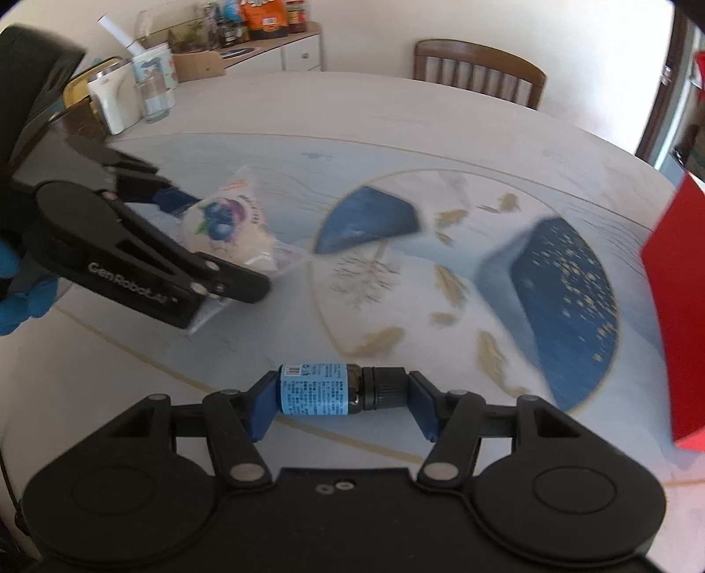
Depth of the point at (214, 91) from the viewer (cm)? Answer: About 51.2 centimeters.
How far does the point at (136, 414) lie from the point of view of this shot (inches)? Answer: About 2.8 inches.
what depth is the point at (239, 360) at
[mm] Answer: About 180 millimeters.
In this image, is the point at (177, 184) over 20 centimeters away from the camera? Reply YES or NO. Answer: YES.
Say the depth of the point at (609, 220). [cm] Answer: About 26.2 centimeters.
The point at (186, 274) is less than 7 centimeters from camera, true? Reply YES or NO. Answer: NO.
